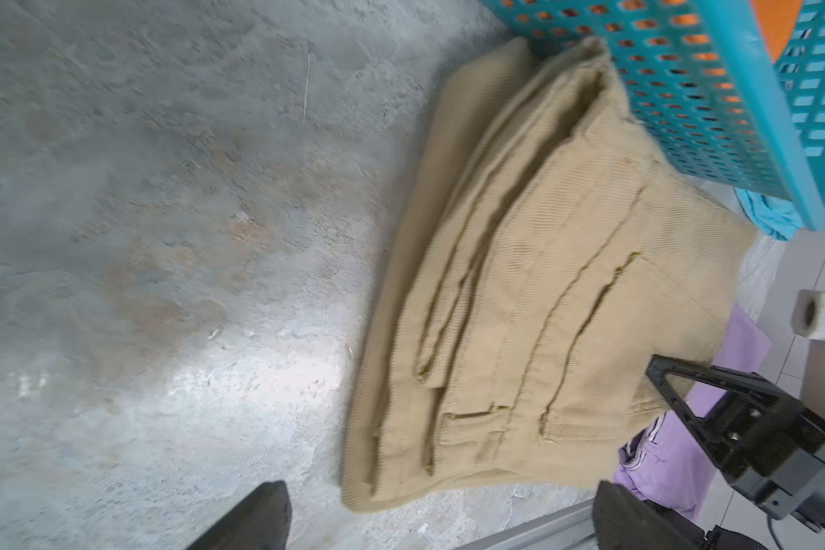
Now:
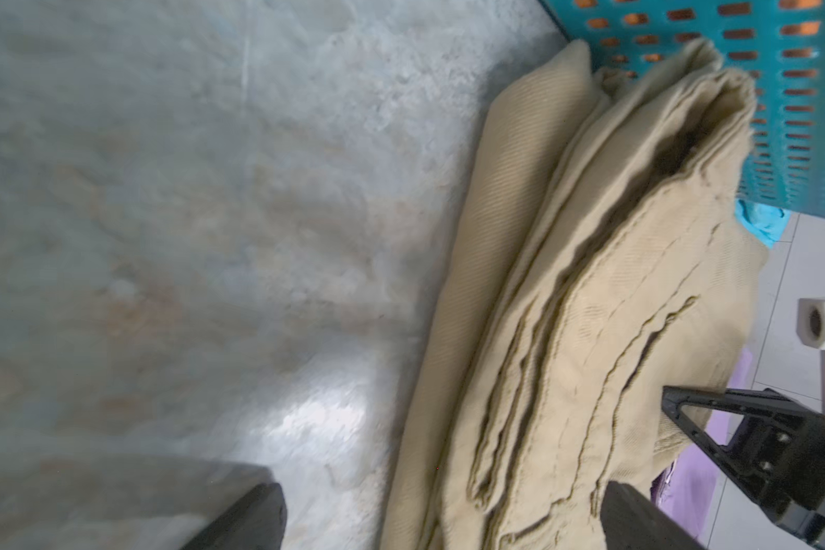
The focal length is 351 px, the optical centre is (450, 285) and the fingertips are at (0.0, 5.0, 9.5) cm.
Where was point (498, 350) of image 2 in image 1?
[435, 264]
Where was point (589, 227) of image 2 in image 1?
[508, 180]
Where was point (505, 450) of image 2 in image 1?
[444, 345]
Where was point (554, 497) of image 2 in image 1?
[496, 400]
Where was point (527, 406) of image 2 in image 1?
[464, 314]
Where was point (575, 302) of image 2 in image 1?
[501, 238]
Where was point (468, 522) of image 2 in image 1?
[412, 390]
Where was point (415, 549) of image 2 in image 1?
[372, 403]
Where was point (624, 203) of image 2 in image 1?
[536, 162]
